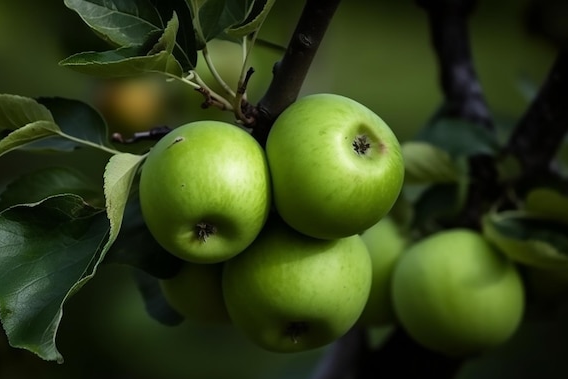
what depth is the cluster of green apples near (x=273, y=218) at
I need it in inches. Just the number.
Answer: 28.4
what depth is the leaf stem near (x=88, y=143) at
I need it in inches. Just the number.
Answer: 29.3
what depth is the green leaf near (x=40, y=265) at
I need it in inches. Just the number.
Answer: 27.1
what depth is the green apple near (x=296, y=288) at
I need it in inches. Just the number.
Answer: 27.7
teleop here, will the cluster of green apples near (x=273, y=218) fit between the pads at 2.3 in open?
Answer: No
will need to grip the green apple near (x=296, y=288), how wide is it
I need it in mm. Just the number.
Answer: 70
